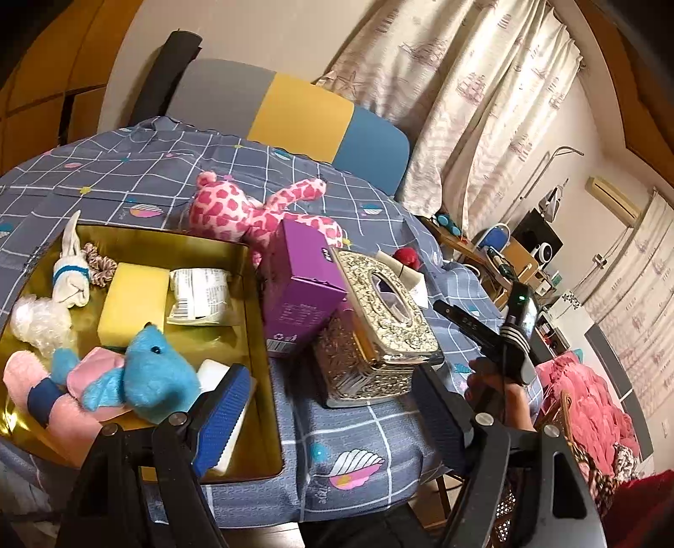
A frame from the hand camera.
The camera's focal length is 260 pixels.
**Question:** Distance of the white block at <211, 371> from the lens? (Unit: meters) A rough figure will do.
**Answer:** 0.22 meters

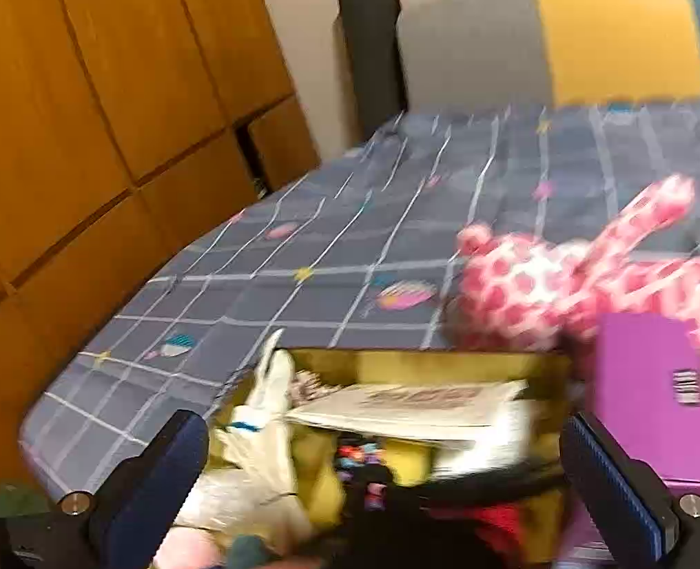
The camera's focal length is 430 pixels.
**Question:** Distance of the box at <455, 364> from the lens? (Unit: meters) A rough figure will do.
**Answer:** 0.32 meters

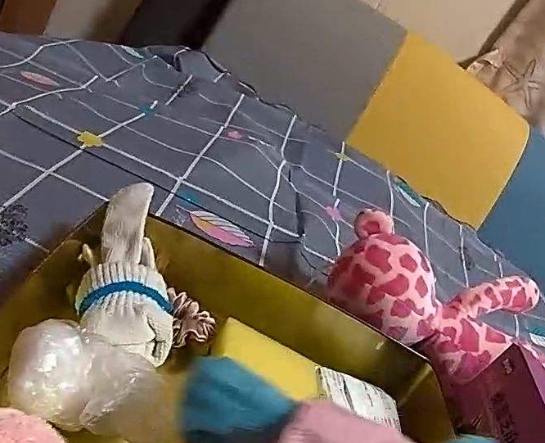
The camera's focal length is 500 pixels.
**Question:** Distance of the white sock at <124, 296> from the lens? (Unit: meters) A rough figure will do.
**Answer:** 0.26 meters

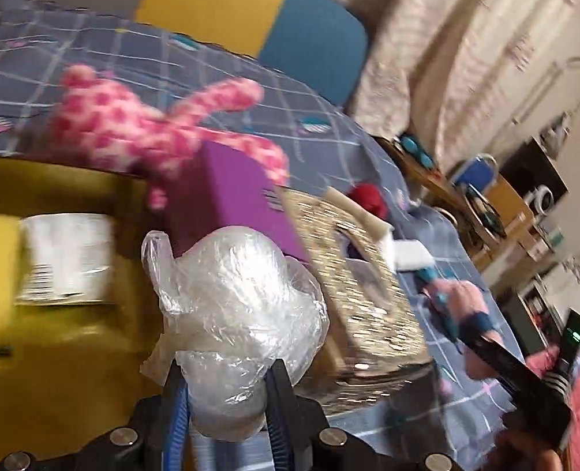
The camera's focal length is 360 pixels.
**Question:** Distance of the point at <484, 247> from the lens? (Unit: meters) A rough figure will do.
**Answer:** 2.16 meters

